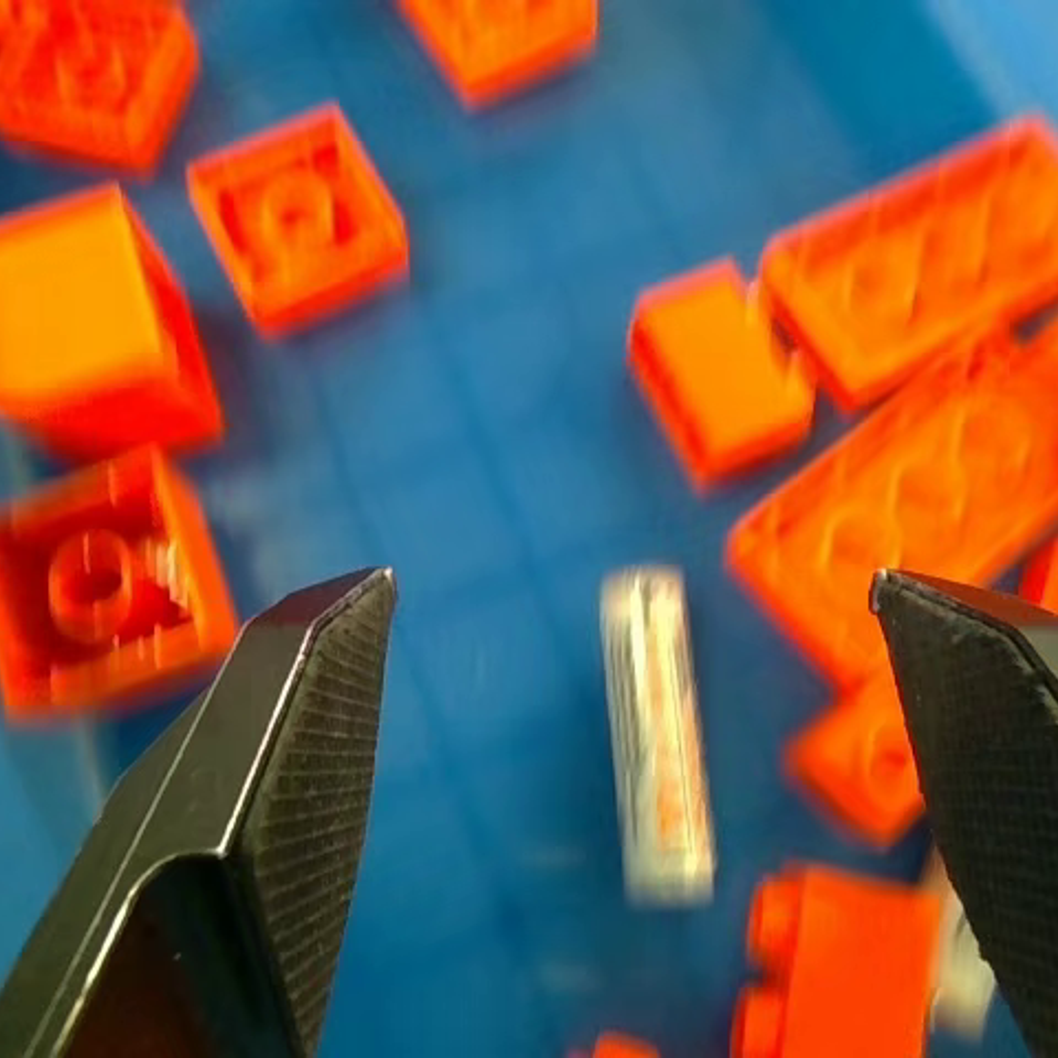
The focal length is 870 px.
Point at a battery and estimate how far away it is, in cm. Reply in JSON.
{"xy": [660, 761], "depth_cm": 13.6}
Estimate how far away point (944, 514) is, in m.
0.141
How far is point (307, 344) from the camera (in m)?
0.170
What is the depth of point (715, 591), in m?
0.151
